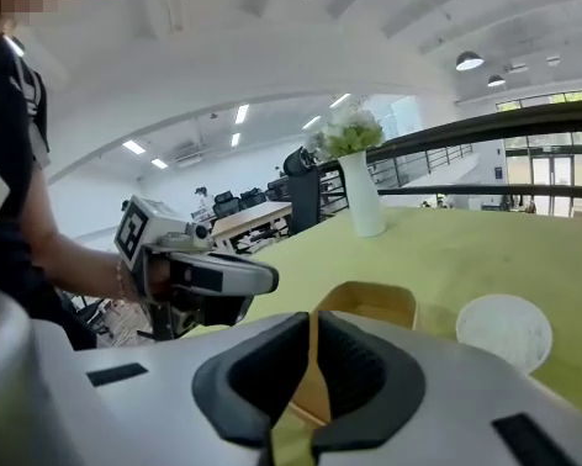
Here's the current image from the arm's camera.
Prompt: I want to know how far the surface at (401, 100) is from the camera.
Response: around 3.69m

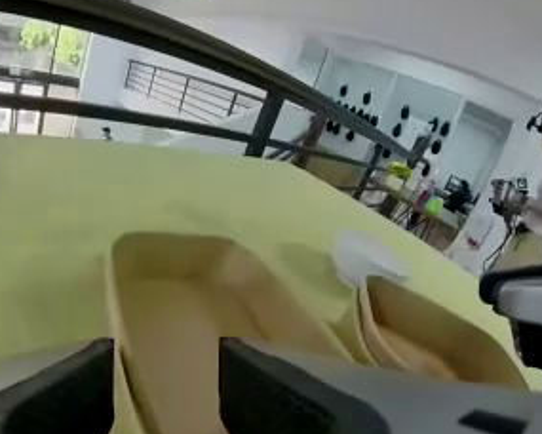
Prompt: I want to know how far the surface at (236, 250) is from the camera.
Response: around 0.21m

